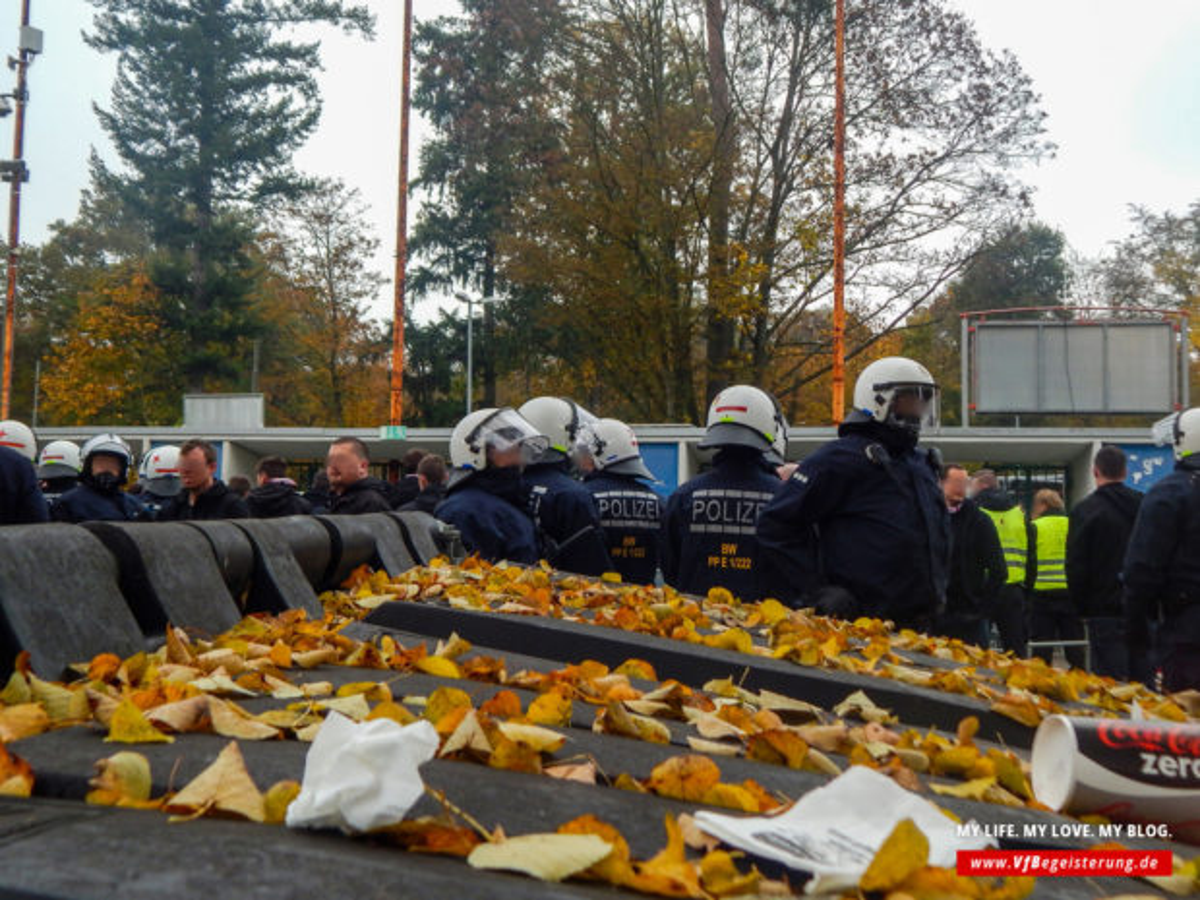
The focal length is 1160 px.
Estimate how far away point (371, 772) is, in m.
1.36
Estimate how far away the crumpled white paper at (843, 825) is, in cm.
146.4
